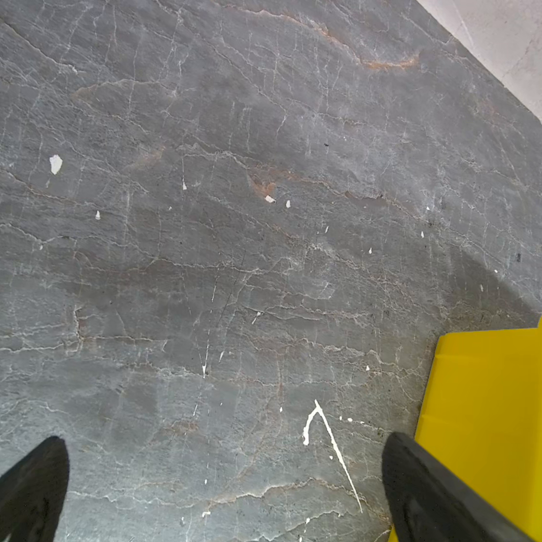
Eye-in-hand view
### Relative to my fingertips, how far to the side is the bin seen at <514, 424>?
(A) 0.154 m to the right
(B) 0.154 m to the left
(A)

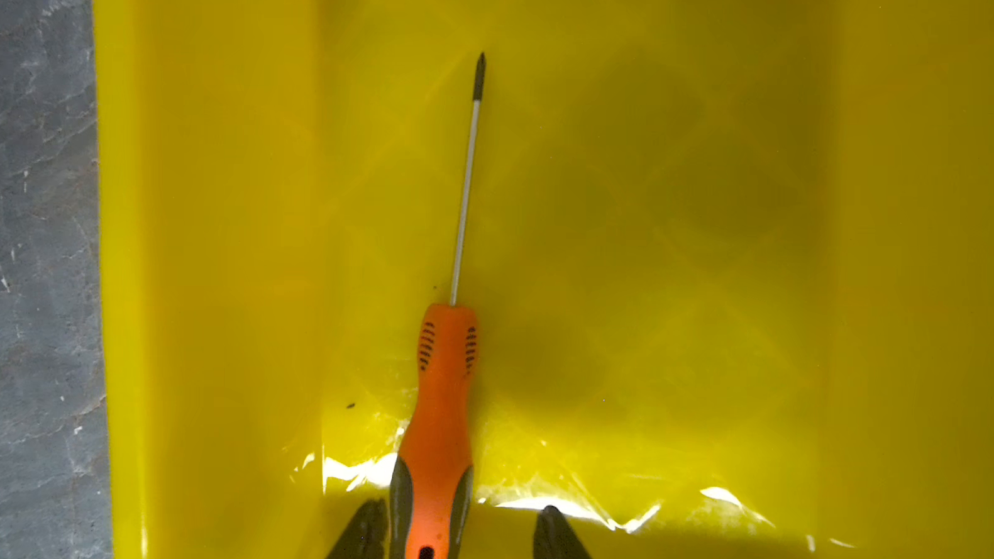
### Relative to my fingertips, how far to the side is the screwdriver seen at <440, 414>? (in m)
0.006 m to the left

